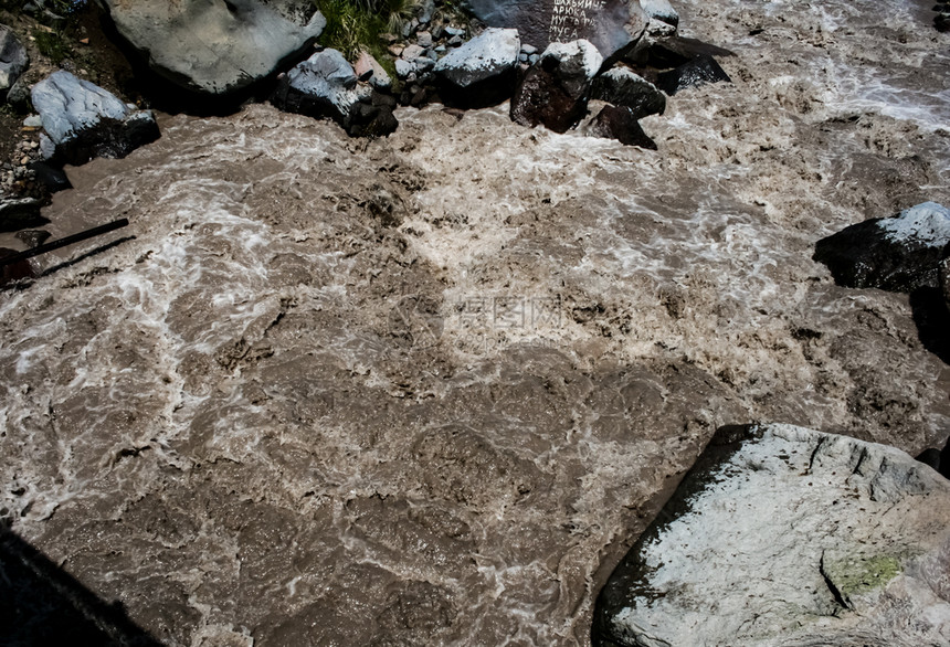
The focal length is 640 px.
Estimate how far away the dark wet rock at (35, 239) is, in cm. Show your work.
Edges: (14, 236), (51, 236)
Real size ≈ 40.4 cm
Size in the image = 51 − 14 = 37 px
Depth = focal length × real size ÷ size in the image = 640 × 40.4 ÷ 37 = 698.8 cm
